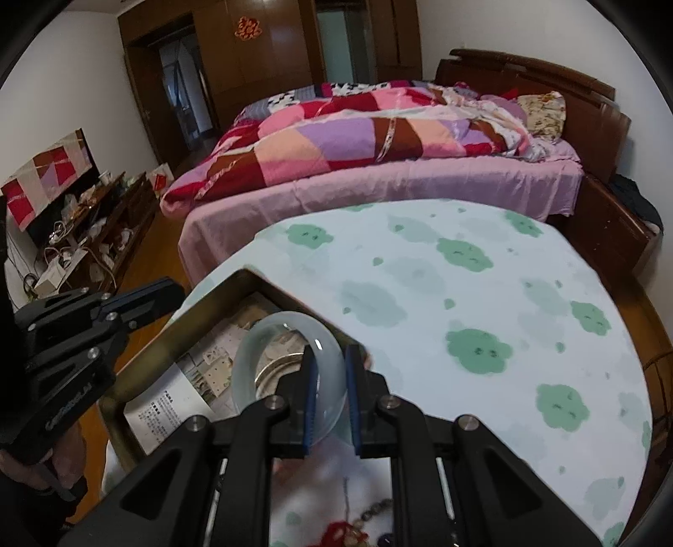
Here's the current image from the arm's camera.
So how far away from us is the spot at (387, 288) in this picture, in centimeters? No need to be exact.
Approx. 25 centimeters

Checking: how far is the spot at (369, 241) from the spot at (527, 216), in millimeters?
Approx. 1066 millimeters

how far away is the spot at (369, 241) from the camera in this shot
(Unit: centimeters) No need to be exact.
Approx. 30 centimeters

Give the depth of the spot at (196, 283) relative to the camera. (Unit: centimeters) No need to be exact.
Approx. 86 centimeters

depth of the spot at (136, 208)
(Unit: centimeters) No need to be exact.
Approx. 156 centimeters

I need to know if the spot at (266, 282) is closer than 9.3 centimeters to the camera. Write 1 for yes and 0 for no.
0

